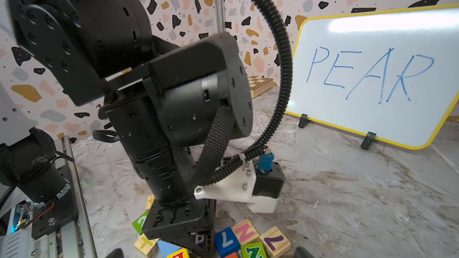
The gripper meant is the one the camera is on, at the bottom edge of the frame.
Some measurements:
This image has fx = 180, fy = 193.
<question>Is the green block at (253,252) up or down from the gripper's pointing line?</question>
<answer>down</answer>
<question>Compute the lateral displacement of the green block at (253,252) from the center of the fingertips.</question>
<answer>right: 55 mm</answer>
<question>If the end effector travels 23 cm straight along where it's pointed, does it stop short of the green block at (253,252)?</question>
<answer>no</answer>
